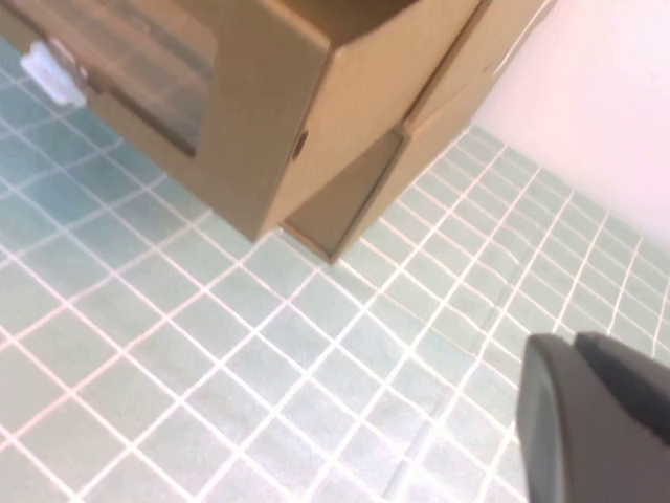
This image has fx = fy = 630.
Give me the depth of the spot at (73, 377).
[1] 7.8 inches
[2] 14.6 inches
2
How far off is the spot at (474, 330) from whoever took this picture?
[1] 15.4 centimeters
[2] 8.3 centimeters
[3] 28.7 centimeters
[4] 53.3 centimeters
4
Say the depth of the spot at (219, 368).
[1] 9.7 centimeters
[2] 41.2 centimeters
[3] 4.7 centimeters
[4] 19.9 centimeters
2
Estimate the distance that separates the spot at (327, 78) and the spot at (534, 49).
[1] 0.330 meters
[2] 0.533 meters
2
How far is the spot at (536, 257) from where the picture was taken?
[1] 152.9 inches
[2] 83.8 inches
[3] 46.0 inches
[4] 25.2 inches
4
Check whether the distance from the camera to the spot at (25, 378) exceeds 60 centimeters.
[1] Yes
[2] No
2
